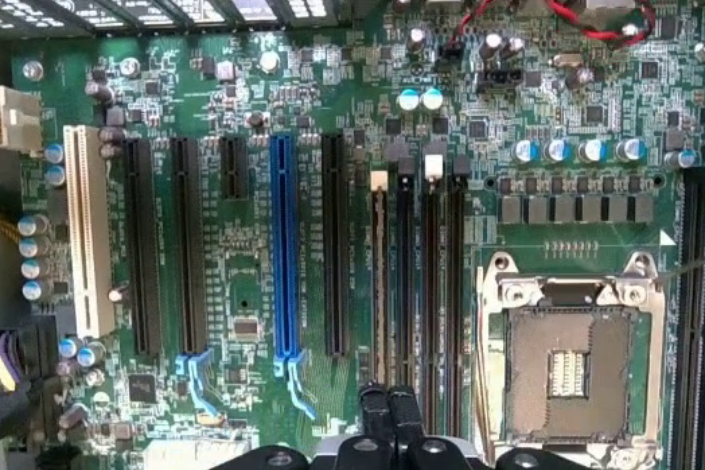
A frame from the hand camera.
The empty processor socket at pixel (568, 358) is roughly 4.8 cm across.
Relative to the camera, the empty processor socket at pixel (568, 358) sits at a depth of 21.8 cm.
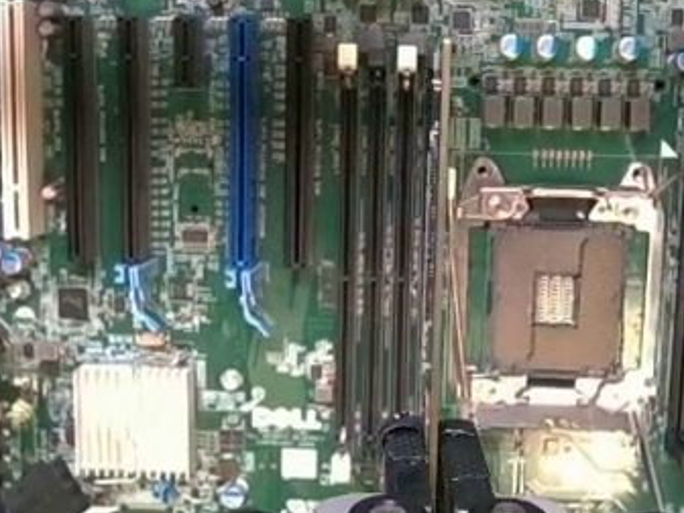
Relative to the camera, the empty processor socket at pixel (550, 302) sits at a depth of 29.6 cm.
